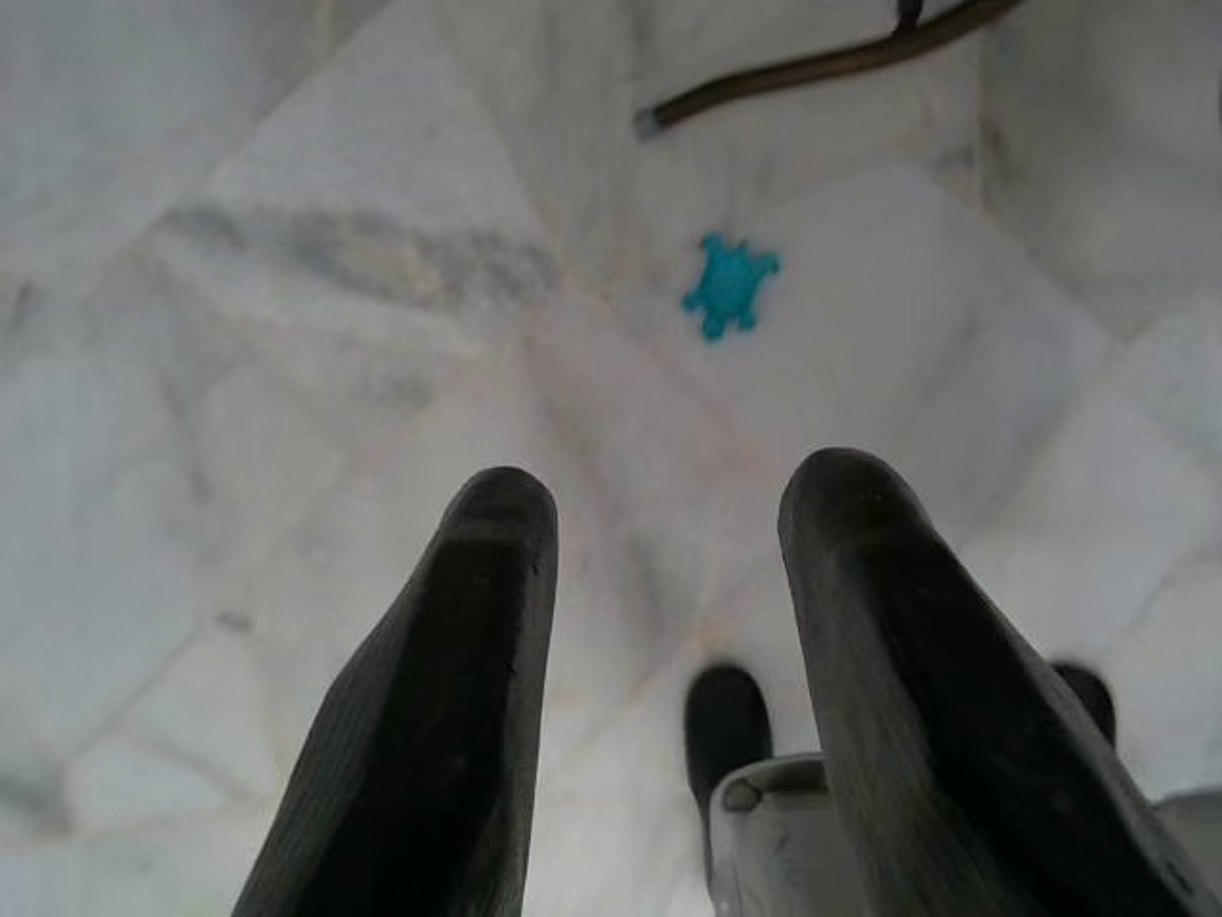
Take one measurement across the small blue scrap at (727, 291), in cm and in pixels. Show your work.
True size ≈ 9.5 cm
Edges: (711, 341), (745, 241)
Apparent size = sqrt((745 - 711)^2 + (341 - 241)^2) = 106 px
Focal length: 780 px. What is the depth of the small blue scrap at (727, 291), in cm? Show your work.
Distance from the camera = focal length * true size / apparent size = 780 * 9.5 / 106 = 69.9 cm
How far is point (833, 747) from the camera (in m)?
0.082
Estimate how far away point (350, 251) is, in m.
0.726
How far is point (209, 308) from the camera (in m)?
0.740
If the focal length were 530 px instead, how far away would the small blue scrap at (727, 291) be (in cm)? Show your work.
Distance from the camera = focal length * true size / apparent size = 530 * 9.5 / 106 = 47.5 cm
